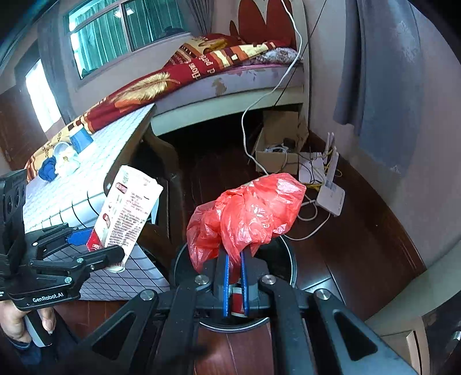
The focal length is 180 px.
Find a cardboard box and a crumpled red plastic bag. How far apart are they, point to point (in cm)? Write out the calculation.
Cardboard box: at (275, 141), depth ≈ 91.9 cm
Crumpled red plastic bag: at (248, 213), depth ≈ 11.3 cm
Offset in the image plane ≈ 39.6 cm
Depth offset = 91.9 - 11.3 = 80.6 cm
Straight-line distance = √(offset in the image plane² + depth offset²) = √(39.6² + 80.6²) = 89.8 cm
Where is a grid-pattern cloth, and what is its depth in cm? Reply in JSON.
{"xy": [95, 173], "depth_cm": 24.4}
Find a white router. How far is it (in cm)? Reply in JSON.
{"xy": [331, 196], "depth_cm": 62.2}
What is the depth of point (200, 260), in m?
0.123
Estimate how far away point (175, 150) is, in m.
0.735
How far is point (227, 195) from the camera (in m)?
0.131
